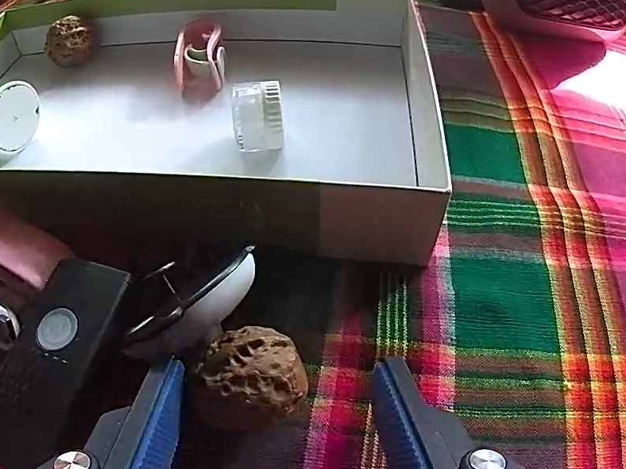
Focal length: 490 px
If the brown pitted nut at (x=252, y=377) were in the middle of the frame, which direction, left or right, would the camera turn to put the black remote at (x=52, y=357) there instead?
left
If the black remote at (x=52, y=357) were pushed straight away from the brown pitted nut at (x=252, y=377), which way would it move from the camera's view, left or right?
left
